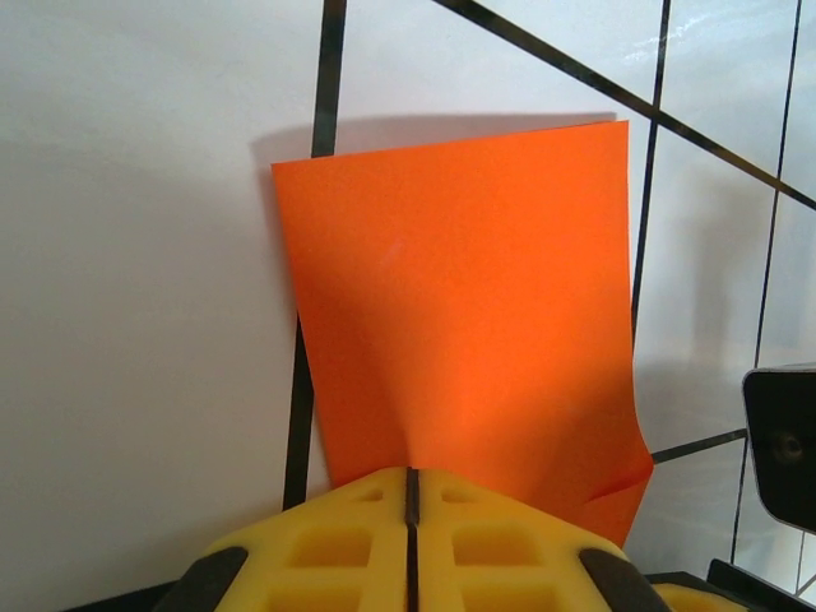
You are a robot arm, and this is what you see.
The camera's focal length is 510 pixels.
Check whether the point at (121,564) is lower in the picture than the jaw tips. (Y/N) Y
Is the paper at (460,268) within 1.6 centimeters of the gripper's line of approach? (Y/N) N
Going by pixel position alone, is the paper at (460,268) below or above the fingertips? above
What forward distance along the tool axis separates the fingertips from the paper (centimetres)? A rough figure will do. 2
